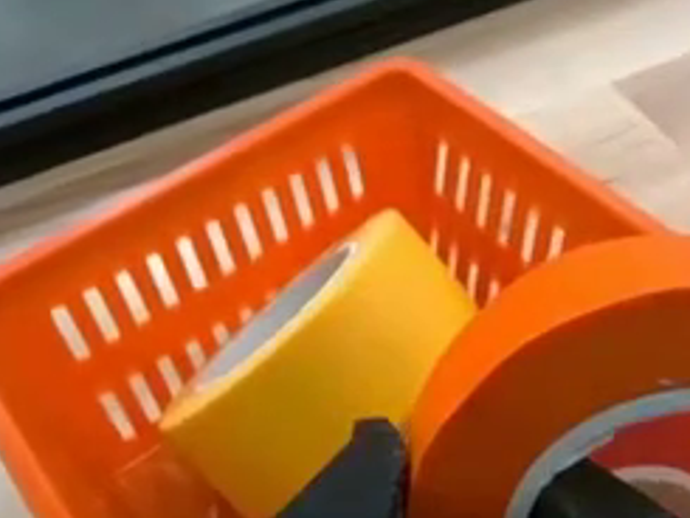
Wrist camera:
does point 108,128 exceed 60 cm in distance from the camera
No
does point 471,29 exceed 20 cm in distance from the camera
Yes
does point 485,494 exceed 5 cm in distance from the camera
Yes
